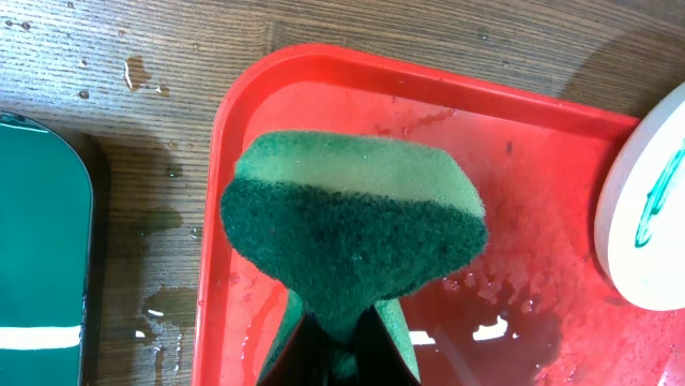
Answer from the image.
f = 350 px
Question: the sponge how wide
Options: 0.047 m | 0.101 m
Answer: 0.047 m

Question: I need the actual distance from the sponge at pixel (353, 212) to the red tray at pixel (533, 144), not the on-screen one.
Options: 0.426 m | 0.125 m | 0.283 m | 0.188 m
Answer: 0.188 m

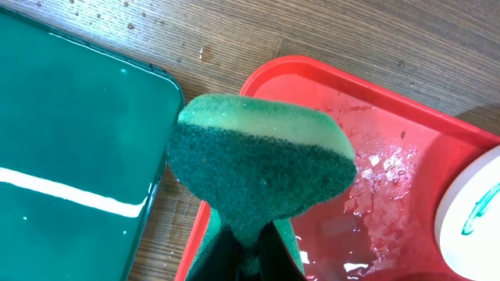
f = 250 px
Question: I need the actual distance from the sponge at pixel (261, 152) to the red tray at pixel (365, 232), not the on-screen one.
Options: 0.256 m | 0.381 m
Answer: 0.256 m

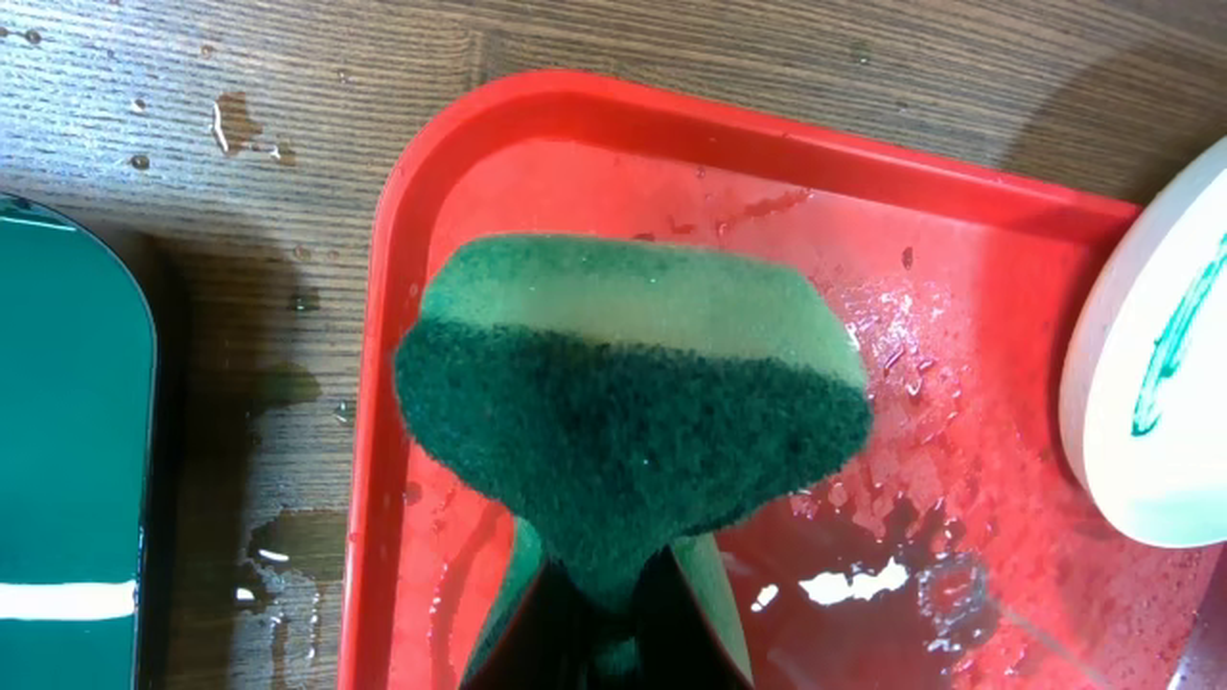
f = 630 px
Question: I need the actual distance from the red tray at pixel (948, 250) to the sponge at pixel (633, 372), not the on-screen one.
Options: 0.089 m | 0.387 m | 0.186 m
Answer: 0.186 m

